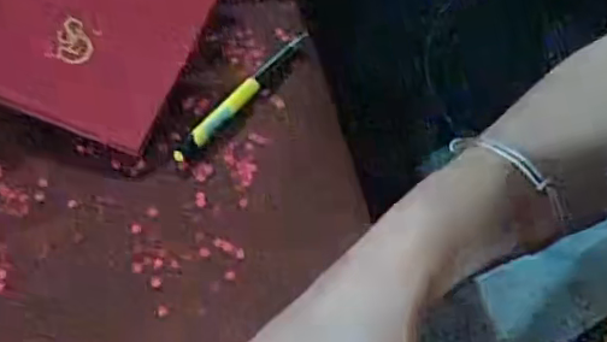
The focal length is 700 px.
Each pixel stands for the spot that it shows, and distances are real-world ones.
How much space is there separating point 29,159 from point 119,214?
0.235 feet

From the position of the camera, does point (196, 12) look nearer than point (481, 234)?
No

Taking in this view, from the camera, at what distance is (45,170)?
41.3 cm

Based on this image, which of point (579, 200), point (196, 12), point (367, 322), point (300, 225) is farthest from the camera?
point (196, 12)

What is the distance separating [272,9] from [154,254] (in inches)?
8.55

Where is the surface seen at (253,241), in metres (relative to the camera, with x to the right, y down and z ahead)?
(-0.028, 0.039, 0.385)

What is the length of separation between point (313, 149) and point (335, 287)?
0.628 feet

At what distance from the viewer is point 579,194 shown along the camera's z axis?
0.326 m

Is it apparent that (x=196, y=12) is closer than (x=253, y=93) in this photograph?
No

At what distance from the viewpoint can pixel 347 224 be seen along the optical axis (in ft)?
1.315

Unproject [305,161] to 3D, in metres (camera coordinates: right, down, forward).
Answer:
(0.001, -0.006, 0.430)

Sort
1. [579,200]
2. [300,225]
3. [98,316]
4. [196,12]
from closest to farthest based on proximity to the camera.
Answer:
[579,200] < [98,316] < [300,225] < [196,12]

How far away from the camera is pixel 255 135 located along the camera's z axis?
42.9cm

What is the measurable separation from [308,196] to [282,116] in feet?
0.207

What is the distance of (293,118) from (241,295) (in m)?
0.129

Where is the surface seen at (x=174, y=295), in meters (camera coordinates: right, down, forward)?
(-0.068, 0.066, 0.367)

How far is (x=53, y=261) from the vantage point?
0.377m

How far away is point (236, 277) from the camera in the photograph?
14.64 inches

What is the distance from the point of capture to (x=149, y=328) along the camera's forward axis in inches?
14.01

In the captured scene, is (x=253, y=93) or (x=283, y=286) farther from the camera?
(x=253, y=93)

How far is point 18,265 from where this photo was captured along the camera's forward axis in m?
0.377

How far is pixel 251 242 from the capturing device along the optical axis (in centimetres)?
38.4
